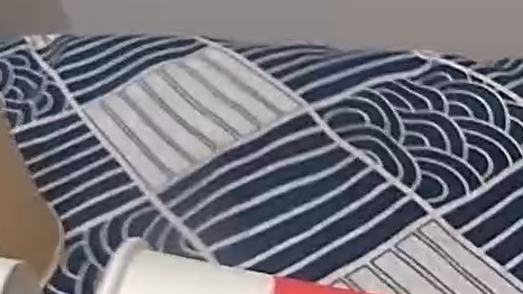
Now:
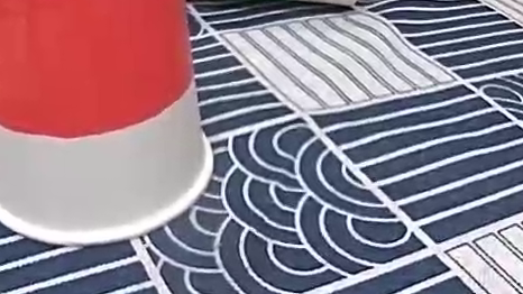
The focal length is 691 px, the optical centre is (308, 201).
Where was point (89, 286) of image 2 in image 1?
out of view
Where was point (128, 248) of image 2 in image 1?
out of view
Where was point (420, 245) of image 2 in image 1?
out of view
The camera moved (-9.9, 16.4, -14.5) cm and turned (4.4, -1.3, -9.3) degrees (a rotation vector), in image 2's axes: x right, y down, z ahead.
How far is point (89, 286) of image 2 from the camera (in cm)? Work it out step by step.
Match in image 1: out of view, so can't triangulate
Depth by eye ≈ 17.2 cm
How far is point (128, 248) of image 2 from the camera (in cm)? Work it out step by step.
Match in image 1: out of view, so can't triangulate
Depth by eye ≈ 18.5 cm
